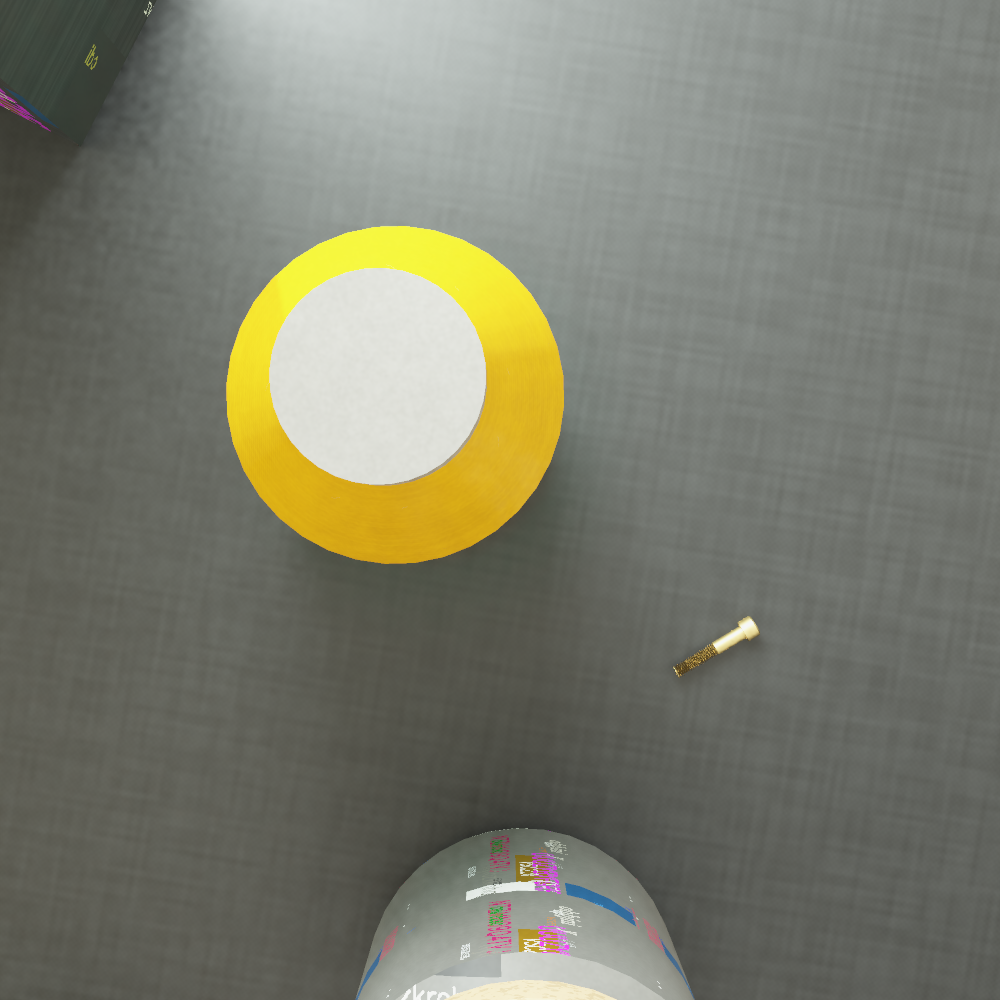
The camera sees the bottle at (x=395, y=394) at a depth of 28 cm.
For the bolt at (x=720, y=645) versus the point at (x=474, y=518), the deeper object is the bolt at (x=720, y=645).
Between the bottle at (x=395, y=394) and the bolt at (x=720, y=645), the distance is 17 cm.
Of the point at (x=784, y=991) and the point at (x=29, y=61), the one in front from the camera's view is the point at (x=29, y=61).
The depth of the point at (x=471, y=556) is 43 cm.
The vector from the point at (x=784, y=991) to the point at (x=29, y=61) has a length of 24 cm.
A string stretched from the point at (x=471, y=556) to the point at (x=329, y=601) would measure 3 cm.
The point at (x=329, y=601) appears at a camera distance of 43 cm.
